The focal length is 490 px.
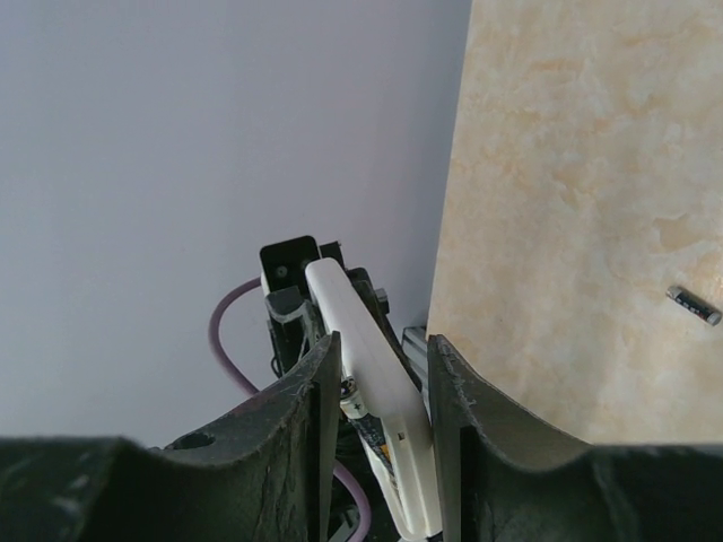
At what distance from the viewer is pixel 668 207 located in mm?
380

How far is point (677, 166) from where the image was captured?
1.222ft

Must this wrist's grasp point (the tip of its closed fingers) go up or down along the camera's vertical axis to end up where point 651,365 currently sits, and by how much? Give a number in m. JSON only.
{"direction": "down", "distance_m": 0.060}

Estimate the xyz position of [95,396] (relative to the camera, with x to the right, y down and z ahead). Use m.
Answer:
(-0.318, 0.151, 0.606)

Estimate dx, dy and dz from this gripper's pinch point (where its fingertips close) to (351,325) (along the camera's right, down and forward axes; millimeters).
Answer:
(-11, -1, 34)

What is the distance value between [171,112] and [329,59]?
0.639 feet

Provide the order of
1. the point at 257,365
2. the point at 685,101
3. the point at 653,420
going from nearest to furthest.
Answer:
the point at 685,101 → the point at 653,420 → the point at 257,365

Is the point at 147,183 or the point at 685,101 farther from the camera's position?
the point at 147,183

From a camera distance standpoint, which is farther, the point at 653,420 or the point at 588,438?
the point at 588,438

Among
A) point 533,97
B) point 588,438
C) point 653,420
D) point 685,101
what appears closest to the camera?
point 685,101

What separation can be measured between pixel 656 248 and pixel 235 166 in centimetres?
45.6

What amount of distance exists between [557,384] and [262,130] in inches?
17.35

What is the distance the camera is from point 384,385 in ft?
0.505

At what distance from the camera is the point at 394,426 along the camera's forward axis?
144mm

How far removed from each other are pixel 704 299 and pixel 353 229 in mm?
433

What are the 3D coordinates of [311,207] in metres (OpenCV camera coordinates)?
(-0.064, -0.083, 0.645)

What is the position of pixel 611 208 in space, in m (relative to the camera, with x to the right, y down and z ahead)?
(0.229, -0.057, 0.429)

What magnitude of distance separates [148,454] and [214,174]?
1.906 feet

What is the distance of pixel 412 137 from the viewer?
2.214 ft

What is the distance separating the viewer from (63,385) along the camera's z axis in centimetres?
58.7

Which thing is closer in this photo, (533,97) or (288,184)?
(533,97)

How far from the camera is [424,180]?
70.4 cm

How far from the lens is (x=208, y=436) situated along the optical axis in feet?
0.248

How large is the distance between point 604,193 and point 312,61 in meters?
0.369

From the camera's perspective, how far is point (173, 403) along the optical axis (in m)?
0.650

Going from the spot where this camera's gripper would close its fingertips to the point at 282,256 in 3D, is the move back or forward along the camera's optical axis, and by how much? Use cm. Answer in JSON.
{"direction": "forward", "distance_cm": 19.5}

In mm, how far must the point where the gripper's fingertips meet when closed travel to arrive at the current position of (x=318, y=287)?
66
